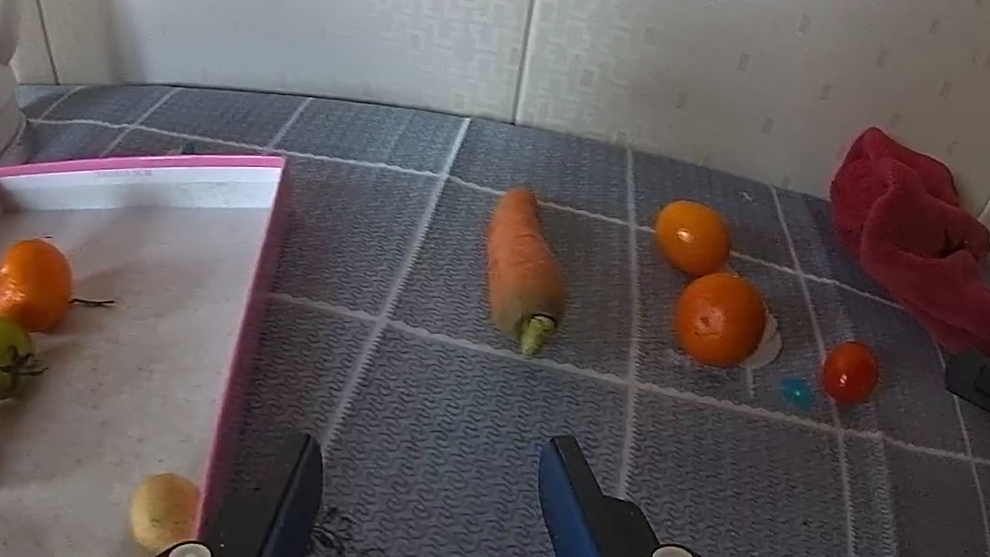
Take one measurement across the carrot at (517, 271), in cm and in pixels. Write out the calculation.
Actual size ≈ 2.8 cm
Endpoints: (488, 275), (558, 267)
Size in the image = √((558 − 488)² + (275 − 267)²) = 70 px
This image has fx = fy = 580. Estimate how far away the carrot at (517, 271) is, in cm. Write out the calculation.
Distance = focal length × actual size / size in the image = 580 × 2.8 / 70 = 23.2 cm
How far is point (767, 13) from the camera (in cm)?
26.4
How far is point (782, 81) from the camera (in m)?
0.291
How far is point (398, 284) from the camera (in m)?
0.248
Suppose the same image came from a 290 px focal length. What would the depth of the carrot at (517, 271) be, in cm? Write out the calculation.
Distance = focal length × actual size / size in the image = 290 × 2.8 / 70 = 11.6 cm
